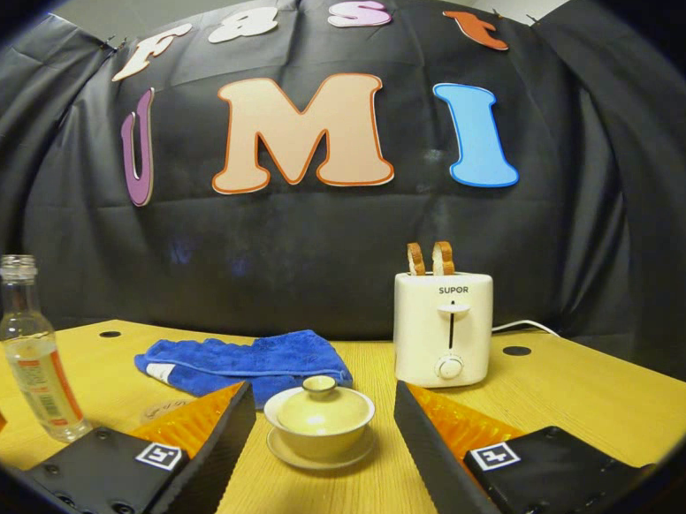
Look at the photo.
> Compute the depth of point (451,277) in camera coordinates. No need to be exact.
Approx. 0.33 metres.
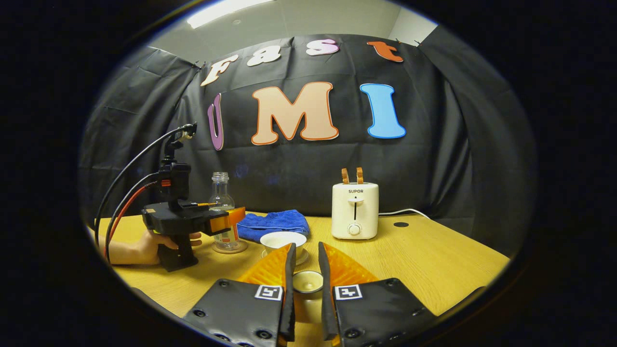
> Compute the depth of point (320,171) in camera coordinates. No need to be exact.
Approx. 0.63 metres.
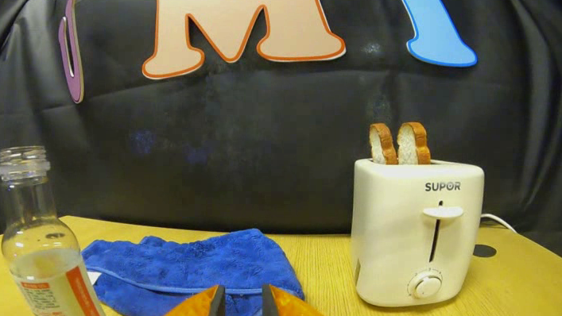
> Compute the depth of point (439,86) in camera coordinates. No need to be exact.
Approx. 0.40 metres.
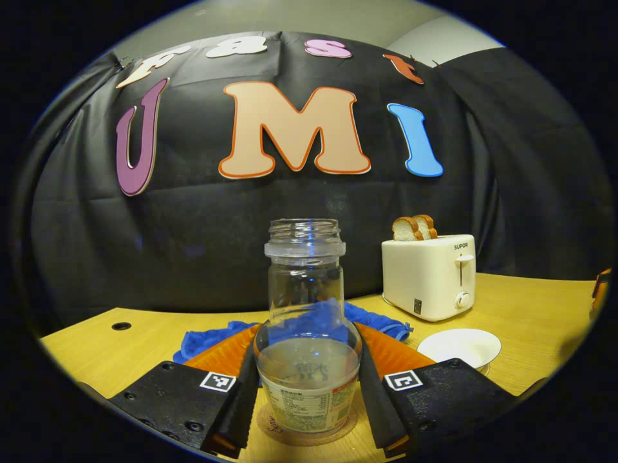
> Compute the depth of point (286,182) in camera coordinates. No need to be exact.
Approx. 0.45 metres.
